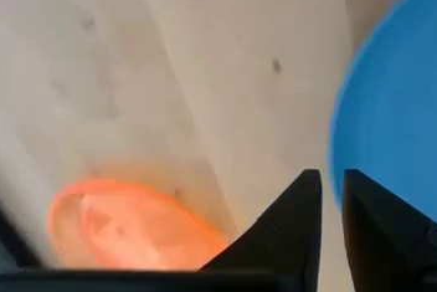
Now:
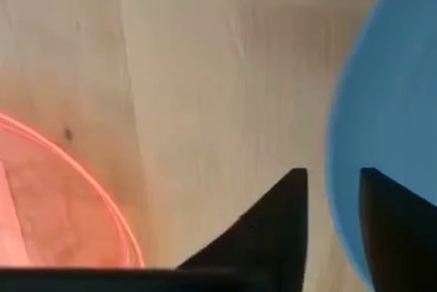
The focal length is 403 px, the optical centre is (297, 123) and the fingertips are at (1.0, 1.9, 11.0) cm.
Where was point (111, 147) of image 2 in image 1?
[205, 197]
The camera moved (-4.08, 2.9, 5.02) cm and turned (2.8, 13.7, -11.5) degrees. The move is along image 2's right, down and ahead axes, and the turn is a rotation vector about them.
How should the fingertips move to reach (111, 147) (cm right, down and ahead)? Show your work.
Match in image 1: (205, 197)
Lens distortion: small
Without the rotation = (205, 197) rotated by (-2.8, -13.7, 11.5) degrees = (78, 193)
Shift in y = 193 - 147 = 46 px
Pixels from centre = 193 - 123 = 70 px
Depth = (focal length × move down - pixels from centre × move ahead) / shift = (403 × 2.9 - 70 × 5.02) / 46 = (1168.7 - 351.4) / 46 = 817.3 / 46 = 17.8 cm
Right of the camera = (x - centre x) × depth / focal length = (111 - 297) × 17.8 / 403 = -8.2 cm
Down from the camera = (y - centre y) × depth / focal length = (147 - 123) × 17.8 / 403 = 1.1 cm
From the fingertips = (right, down, depth) - fingertips = (-8.2, 1.1, 17.8) - (1.0, 1.9, 11.0) = (-9.2, -0.8, 6.8) cm
Would the fingertips close on that exact spot? no
